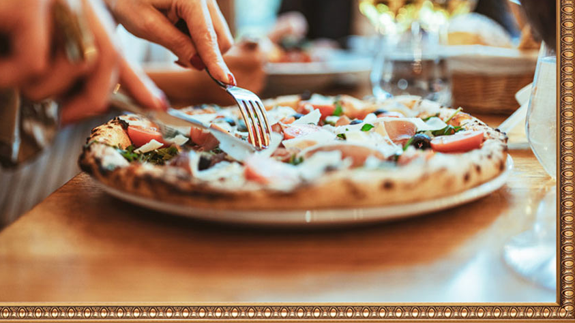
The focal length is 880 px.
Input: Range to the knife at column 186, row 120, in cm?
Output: Roughly 62.8 centimeters from the viewpoint.
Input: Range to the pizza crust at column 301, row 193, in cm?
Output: Roughly 52.6 centimeters from the viewpoint.
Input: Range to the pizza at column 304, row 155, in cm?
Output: Roughly 60.7 centimeters from the viewpoint.
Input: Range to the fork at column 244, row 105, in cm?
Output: Roughly 69.9 centimeters from the viewpoint.
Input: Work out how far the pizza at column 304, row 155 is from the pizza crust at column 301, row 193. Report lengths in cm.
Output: Around 8.3 centimeters.
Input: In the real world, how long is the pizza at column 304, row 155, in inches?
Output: Looks like 11.5 inches.
